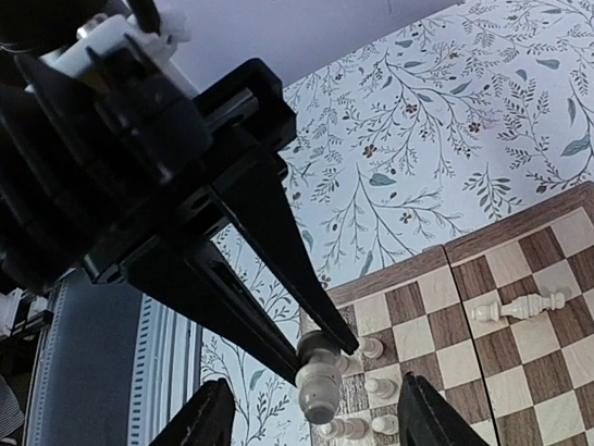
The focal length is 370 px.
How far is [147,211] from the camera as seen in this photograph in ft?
0.362

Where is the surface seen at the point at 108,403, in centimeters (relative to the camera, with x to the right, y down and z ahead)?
(-28.1, 26.9, 46.0)

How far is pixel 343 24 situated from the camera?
1.896 feet

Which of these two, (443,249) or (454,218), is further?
(454,218)

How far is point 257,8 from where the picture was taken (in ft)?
1.794

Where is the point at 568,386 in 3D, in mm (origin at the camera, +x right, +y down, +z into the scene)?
(177, 111, 183)

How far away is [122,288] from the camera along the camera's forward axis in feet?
1.914

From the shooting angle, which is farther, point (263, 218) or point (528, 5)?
point (528, 5)

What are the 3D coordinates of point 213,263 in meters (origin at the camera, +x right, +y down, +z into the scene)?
(-0.027, 0.013, 0.120)

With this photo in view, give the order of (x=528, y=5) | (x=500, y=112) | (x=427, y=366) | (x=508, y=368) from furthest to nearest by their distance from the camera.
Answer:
(x=528, y=5), (x=500, y=112), (x=427, y=366), (x=508, y=368)

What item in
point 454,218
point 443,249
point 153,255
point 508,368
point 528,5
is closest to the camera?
point 153,255

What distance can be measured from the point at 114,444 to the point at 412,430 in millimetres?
505

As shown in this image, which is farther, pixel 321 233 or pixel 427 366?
pixel 321 233

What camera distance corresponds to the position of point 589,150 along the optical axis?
26.7 cm

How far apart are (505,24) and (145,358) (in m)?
0.675

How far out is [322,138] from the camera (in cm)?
48.5

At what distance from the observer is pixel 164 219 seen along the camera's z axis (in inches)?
4.45

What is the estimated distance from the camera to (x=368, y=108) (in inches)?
18.35

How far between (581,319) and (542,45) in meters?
0.341

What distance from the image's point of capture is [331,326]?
0.123 m

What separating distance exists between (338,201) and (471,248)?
0.174 metres

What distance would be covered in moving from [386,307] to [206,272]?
0.691 ft

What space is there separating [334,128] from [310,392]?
42.0 cm
